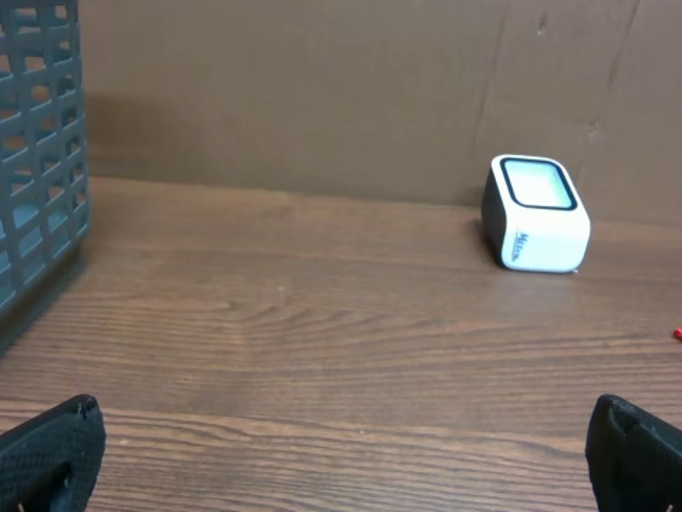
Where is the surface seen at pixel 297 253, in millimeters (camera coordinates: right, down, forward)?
(-45, -2, 478)

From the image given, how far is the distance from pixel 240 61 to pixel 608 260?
1.587 ft

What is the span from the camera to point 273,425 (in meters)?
0.290

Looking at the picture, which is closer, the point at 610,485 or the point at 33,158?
the point at 610,485

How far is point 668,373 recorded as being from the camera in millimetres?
363

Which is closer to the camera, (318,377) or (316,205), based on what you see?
(318,377)

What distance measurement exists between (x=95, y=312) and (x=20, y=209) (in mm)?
98

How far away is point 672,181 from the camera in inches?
23.93

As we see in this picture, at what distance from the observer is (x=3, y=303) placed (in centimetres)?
30.1

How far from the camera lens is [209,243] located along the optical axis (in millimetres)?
481

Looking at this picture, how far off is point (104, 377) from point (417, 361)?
0.223m

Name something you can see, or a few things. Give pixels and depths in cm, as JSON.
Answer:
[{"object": "brown wall", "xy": [309, 86], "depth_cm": 56.0}, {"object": "small white scanner", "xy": [536, 214], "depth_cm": 46.8}, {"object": "brown wooden desk", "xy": [309, 334], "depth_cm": 36.9}]

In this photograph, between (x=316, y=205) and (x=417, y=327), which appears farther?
(x=316, y=205)

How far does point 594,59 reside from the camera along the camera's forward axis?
1.763 ft

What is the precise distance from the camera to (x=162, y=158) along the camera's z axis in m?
0.609

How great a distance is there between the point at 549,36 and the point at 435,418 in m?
0.457

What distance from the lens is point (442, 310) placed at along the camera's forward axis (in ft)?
1.349

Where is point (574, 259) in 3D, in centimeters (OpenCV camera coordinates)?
(24.4, 0.4, 48.1)
